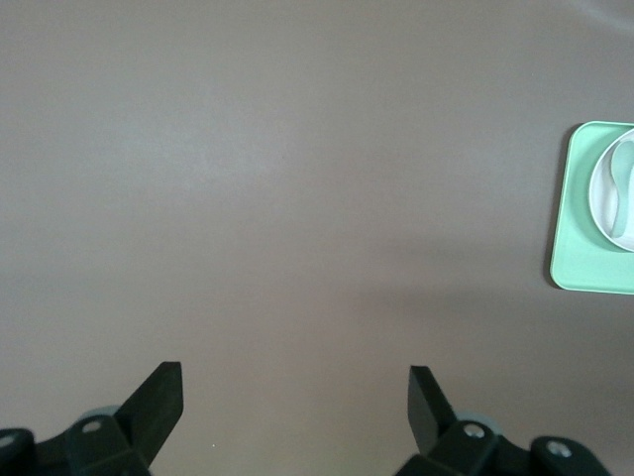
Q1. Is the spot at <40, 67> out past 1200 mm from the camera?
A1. No.

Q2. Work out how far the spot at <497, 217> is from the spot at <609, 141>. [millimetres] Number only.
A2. 203

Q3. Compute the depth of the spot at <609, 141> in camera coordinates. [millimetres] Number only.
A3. 590

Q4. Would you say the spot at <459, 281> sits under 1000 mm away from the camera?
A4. Yes.

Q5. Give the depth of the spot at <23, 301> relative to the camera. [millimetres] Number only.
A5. 639

